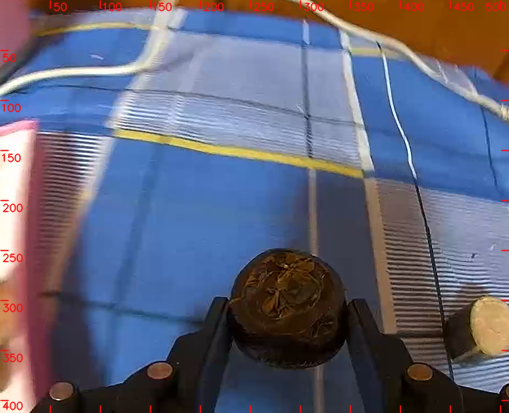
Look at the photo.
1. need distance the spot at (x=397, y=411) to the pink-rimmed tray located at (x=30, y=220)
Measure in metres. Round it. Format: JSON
{"result_m": 0.17}
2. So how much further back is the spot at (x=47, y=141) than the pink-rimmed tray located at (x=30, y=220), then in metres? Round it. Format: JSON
{"result_m": 0.05}
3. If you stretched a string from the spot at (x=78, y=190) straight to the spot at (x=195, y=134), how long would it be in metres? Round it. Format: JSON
{"result_m": 0.08}
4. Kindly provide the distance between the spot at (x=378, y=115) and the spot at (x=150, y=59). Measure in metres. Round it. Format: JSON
{"result_m": 0.20}
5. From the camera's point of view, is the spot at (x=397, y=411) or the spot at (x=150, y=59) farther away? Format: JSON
{"result": "spot at (x=150, y=59)"}
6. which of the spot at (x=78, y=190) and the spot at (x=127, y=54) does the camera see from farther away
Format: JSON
{"result": "spot at (x=127, y=54)"}
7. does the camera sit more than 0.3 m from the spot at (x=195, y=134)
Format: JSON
{"result": false}
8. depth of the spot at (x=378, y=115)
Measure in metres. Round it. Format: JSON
{"result_m": 0.25}
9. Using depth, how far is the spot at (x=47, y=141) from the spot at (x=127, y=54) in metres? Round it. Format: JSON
{"result_m": 0.11}
